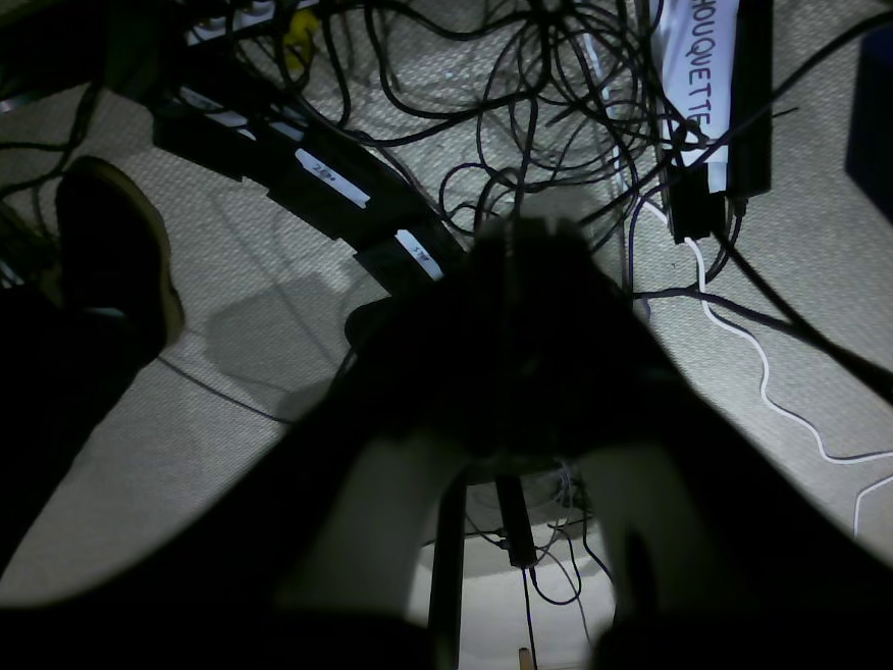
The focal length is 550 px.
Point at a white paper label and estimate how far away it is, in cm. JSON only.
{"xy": [694, 69], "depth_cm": 58.0}
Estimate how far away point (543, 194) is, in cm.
72.6
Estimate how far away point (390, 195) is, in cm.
70.7
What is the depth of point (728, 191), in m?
0.660
